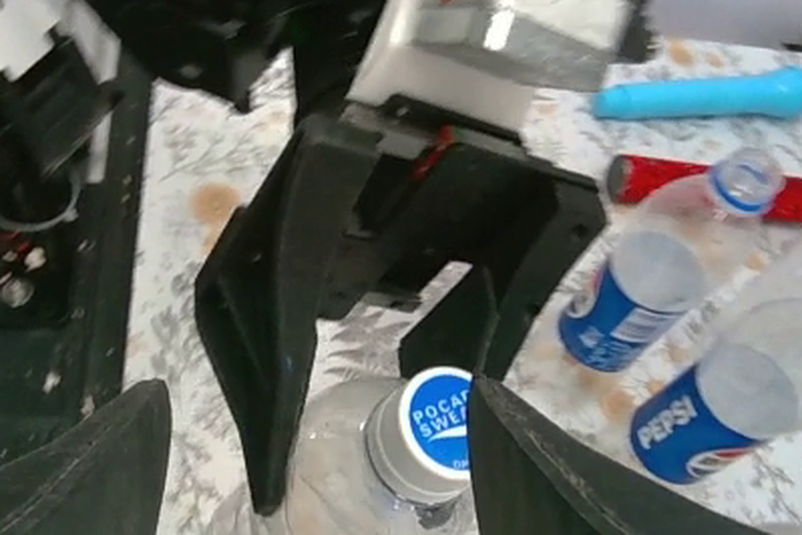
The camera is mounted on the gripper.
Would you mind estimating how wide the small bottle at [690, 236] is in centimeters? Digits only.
5.5
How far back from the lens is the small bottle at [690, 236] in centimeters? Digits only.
40.2
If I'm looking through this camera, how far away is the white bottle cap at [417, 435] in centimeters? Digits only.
18.8
